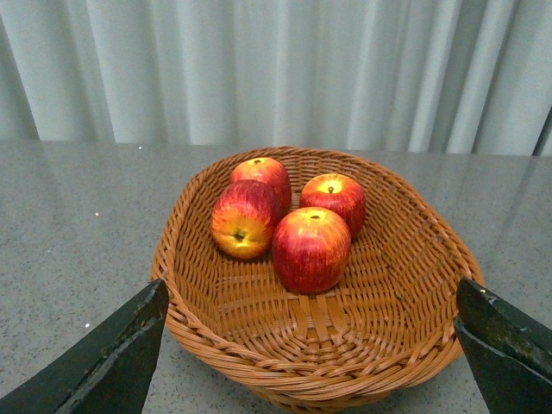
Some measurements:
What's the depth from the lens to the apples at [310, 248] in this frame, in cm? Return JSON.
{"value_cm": 27.2}

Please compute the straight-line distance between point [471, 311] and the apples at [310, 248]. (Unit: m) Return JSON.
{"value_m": 0.184}

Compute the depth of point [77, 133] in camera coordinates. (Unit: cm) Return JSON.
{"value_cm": 68.4}

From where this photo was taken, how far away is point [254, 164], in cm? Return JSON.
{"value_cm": 37.3}

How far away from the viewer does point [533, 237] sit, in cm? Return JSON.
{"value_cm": 40.8}

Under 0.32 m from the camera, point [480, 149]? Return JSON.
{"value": false}

